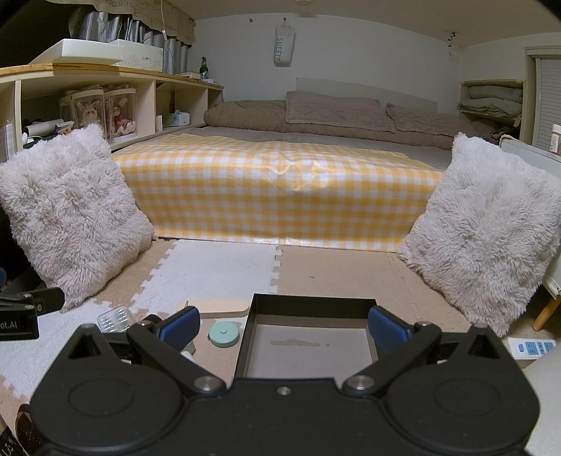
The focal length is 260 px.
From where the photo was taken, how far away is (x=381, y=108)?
1684 millimetres

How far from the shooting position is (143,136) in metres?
0.859

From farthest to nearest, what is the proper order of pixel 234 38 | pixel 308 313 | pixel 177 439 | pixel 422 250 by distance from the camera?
1. pixel 234 38
2. pixel 422 250
3. pixel 308 313
4. pixel 177 439

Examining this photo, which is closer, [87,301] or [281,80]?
[87,301]

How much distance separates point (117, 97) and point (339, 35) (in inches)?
64.30

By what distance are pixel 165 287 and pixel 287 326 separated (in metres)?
0.274

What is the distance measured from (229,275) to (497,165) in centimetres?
63.4

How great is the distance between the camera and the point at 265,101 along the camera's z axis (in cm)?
165.2

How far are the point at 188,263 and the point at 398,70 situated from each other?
6.672ft

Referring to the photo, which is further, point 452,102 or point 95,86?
point 452,102

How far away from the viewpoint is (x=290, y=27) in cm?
144.3

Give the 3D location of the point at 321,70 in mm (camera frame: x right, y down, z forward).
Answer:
(263, -1294, 1634)

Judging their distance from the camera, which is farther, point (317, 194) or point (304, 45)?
point (304, 45)

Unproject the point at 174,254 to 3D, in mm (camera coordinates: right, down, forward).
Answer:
(-287, 29, 628)

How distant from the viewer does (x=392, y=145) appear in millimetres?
1481

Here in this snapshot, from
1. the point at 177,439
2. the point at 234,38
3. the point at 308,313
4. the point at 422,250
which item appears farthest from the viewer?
the point at 234,38

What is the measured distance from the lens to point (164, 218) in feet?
2.217

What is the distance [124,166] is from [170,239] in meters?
0.245

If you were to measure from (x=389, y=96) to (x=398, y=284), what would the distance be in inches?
69.95

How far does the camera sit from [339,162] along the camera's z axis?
59.9cm

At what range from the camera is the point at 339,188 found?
582 millimetres

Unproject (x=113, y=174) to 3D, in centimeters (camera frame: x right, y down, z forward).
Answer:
(-42.8, -16.9, 52.7)

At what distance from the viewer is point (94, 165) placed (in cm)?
46.9
